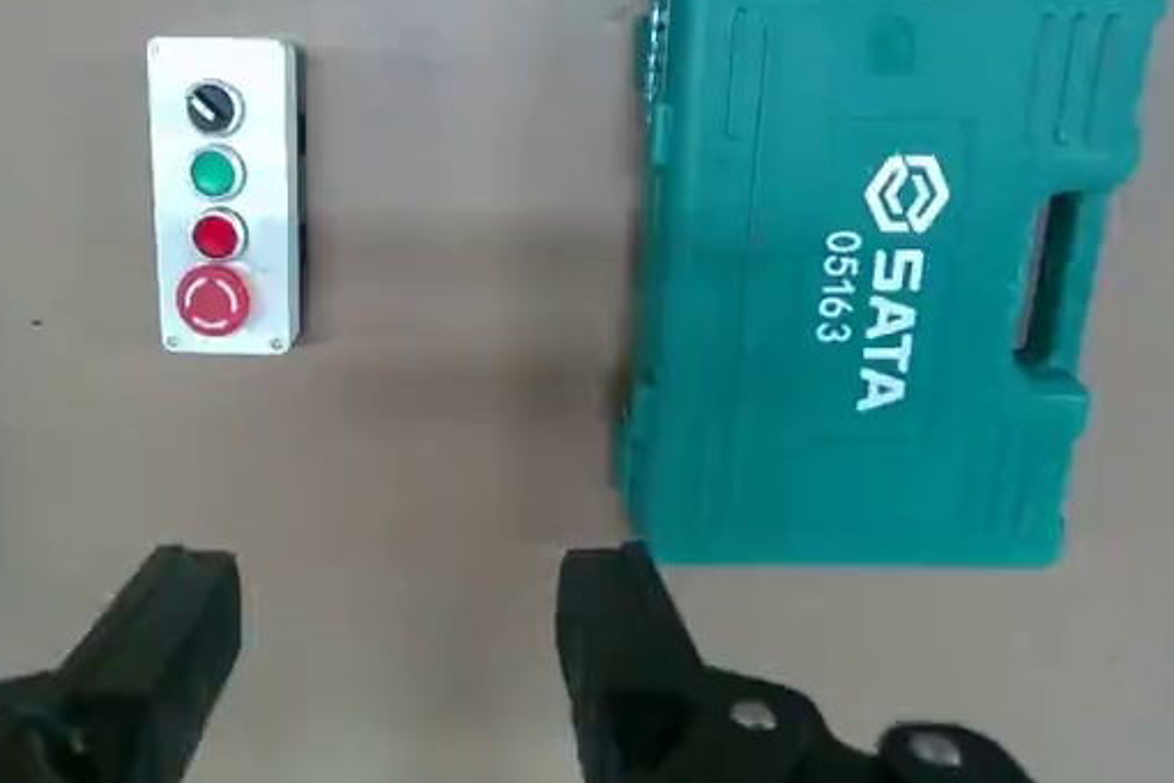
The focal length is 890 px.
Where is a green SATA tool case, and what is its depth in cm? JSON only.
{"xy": [896, 137], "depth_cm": 45.7}
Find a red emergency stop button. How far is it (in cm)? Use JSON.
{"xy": [210, 291], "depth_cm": 47.0}
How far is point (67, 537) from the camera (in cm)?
59.6
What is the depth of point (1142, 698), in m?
0.626
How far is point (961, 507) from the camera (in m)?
0.509
